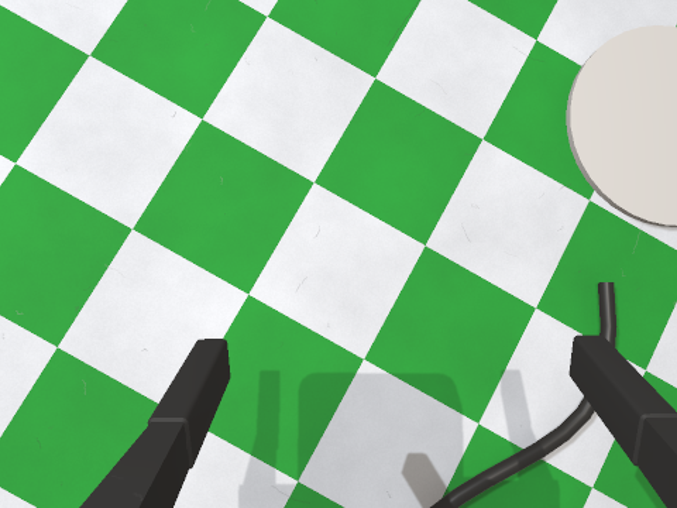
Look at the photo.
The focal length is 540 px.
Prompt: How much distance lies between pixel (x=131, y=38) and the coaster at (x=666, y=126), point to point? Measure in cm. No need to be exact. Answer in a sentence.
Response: The segment joining pixel (x=131, y=38) and the coaster at (x=666, y=126) has a length of 26 centimeters.

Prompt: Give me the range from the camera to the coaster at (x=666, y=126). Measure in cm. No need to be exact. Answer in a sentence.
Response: The z-distance from the camera to the coaster at (x=666, y=126) is 26 centimeters.

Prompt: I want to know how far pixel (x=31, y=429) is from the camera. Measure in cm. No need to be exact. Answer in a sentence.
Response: Seen from the camera, pixel (x=31, y=429) lies at a depth of 23 centimeters.

